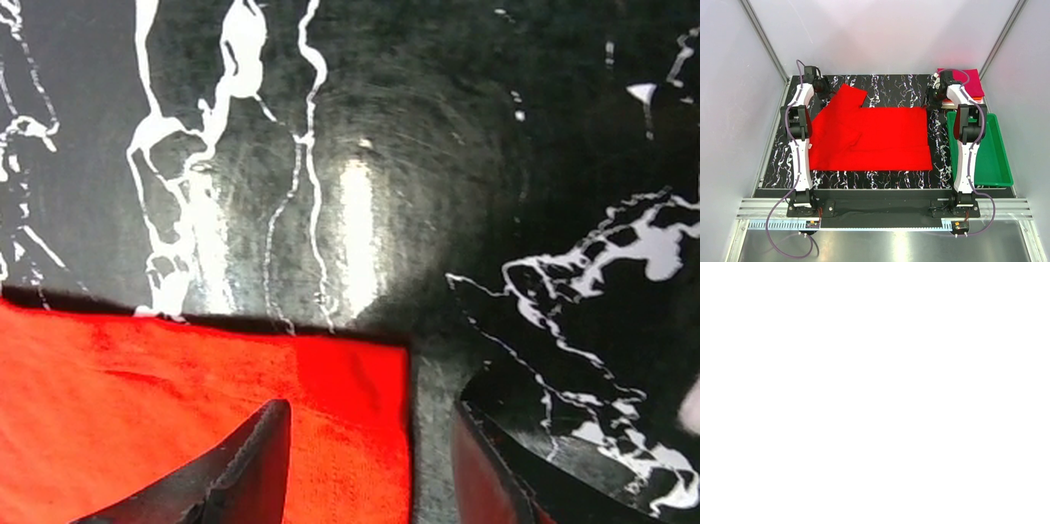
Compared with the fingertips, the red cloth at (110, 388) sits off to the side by 8.7 cm left.
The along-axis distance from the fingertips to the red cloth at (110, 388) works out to 3.4 cm.
